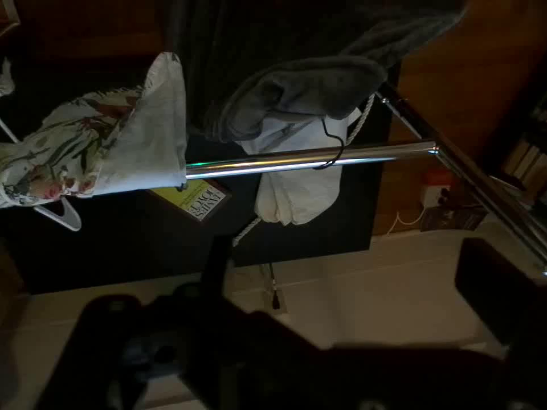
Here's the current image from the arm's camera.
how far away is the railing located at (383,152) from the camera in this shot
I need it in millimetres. Maybe 483 mm.
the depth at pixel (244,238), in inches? Estimated at 41.3 in.
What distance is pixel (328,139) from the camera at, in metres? That's 0.852 m.
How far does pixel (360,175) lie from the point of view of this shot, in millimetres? Roughly 998 mm.
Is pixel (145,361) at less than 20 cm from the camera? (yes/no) Yes.
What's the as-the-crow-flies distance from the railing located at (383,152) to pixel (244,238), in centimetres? approx 61.8 cm
